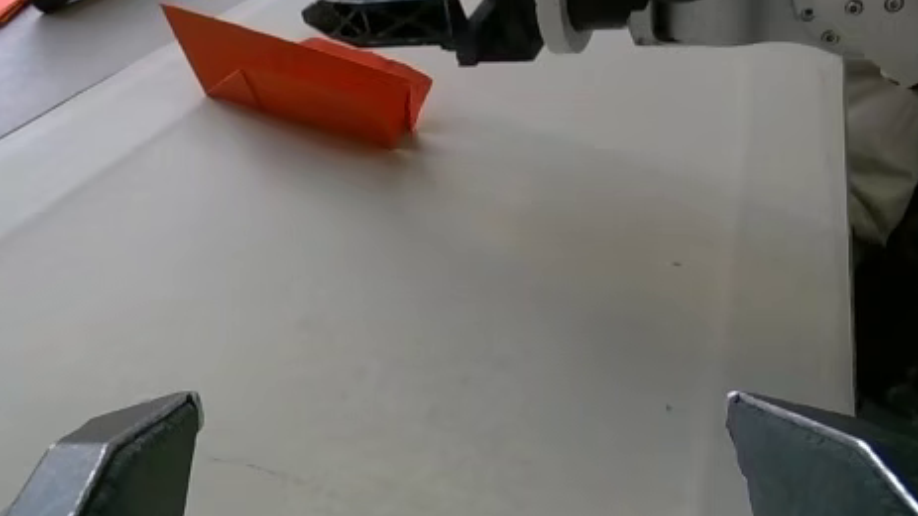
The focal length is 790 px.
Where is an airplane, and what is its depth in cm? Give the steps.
Position in the image: (304, 74)
Edge pixels: (178, 44), (418, 114)
Size in the image = √((418 - 178)² + (114 - 44)²) = 250 px
Physical size ≈ 13.1 cm
Depth = focal length · physical size / size in the image = 790 · 13.1 / 250 = 41.4 cm
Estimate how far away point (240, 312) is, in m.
0.305
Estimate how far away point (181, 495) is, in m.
0.096
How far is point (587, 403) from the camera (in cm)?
28.1
